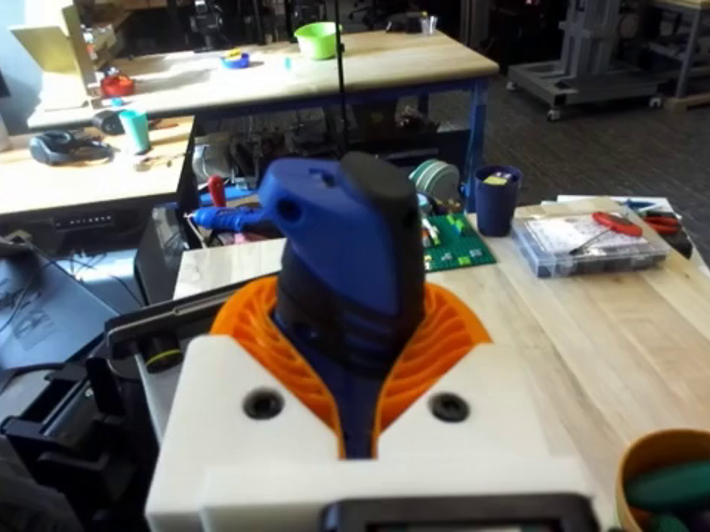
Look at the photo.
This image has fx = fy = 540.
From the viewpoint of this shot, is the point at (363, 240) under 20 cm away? Yes.
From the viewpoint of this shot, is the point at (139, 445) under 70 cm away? Yes.
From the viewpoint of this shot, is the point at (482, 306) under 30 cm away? No.
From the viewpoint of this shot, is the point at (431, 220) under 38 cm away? No.
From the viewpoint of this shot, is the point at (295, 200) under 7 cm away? No.
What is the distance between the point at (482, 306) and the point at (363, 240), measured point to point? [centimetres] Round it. 66 cm.
